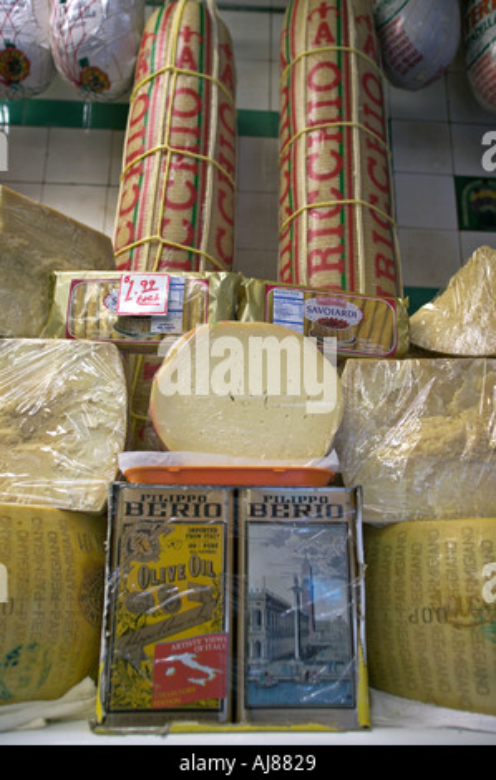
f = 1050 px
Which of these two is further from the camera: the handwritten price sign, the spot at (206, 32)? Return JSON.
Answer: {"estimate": "spot at (206, 32)"}
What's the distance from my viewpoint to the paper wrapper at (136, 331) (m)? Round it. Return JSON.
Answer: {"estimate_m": 1.3}
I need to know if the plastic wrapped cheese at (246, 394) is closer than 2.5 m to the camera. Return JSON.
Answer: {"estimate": true}
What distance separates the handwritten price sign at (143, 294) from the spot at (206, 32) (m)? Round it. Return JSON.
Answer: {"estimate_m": 0.6}
